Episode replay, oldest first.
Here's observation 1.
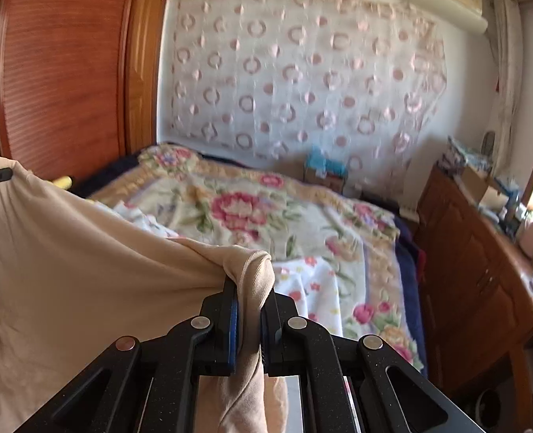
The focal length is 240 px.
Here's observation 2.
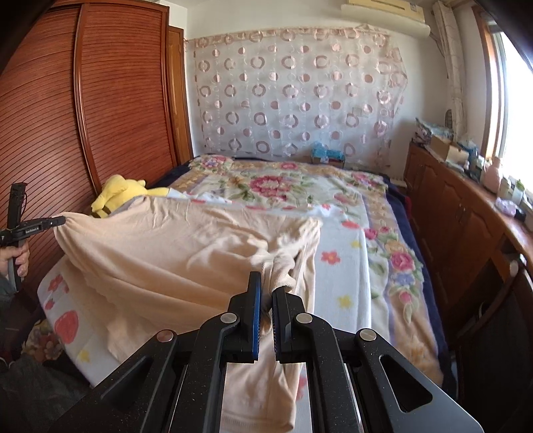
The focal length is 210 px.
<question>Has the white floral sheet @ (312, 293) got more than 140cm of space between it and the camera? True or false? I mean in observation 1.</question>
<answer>False</answer>
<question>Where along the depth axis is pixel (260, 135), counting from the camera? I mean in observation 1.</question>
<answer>Looks like 162.1cm.</answer>
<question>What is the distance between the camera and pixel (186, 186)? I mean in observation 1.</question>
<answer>That's 97.8cm.</answer>
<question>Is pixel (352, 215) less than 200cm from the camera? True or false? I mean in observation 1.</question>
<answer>True</answer>
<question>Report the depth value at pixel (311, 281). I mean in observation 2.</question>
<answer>Estimated at 28.7cm.</answer>
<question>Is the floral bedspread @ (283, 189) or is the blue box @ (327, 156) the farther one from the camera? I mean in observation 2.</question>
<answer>The blue box is more distant.</answer>
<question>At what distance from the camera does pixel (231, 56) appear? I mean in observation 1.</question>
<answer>132.9cm, roughly.</answer>
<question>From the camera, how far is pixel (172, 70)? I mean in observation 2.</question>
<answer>Approximately 103.3cm.</answer>
